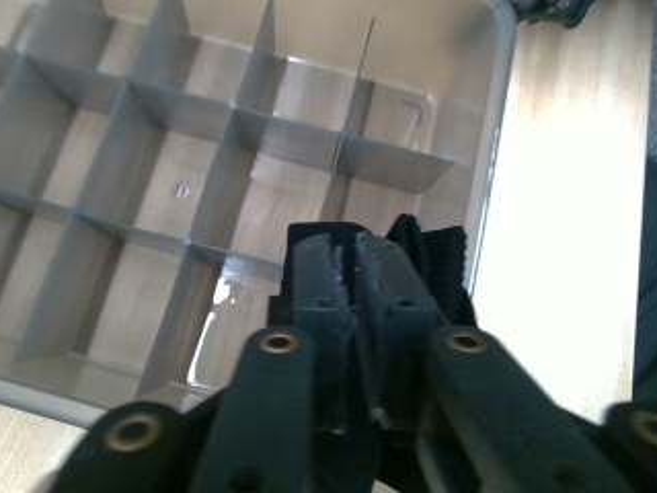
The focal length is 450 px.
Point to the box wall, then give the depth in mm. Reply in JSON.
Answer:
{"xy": [485, 134], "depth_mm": 199}

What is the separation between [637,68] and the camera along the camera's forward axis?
306mm

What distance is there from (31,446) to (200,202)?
0.160m

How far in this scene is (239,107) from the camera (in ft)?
0.734

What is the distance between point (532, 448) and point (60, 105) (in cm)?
30.2

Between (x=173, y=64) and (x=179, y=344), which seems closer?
(x=179, y=344)

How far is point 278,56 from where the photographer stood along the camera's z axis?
0.288 metres

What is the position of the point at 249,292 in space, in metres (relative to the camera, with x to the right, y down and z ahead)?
(-0.046, 0.027, 0.254)

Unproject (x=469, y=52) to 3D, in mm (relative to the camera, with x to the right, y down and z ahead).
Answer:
(76, -105, 247)

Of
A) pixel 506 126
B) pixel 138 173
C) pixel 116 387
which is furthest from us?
pixel 506 126

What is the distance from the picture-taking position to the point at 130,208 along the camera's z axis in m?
0.257

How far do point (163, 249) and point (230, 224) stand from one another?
4.1 cm

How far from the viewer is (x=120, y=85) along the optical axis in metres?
0.229

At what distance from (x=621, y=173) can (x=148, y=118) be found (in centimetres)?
29.1

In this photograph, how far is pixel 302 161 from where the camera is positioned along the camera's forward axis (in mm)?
268

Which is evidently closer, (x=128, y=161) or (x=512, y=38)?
(x=512, y=38)

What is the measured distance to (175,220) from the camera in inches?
10.17

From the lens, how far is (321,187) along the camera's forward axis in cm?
27.1
